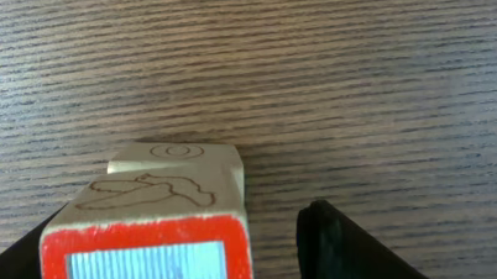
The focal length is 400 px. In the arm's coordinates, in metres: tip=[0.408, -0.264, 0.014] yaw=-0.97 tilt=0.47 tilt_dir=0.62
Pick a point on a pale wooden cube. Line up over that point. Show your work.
Pale wooden cube: at (146, 154)
Going straight down, the gripper lands at: (199, 222)
Gap right in the image ≈ -0.013 m
Gap up in the image ≈ 0.015 m
Image right, in the arm's axes = (cos(yaw), sin(yaw)) = (cos(-0.97), sin(-0.97)) = (0.565, -0.825)
Image up, in the arm's axes = (-sin(yaw), cos(yaw)) = (0.825, 0.565)
Move = gap right * image right + gap up * image up = -0.013 * (0.565, -0.825) + 0.015 * (0.825, 0.565) = (0.005, 0.019) m
Target = tip + move = (0.408, -0.264) + (0.005, 0.019) = (0.413, -0.245) m
Length of the move = sqrt(0.005^2 + 0.019^2) = 0.01965 m
Already lined up (within 0.02 m)? 0.01965 < 0.02, so yes
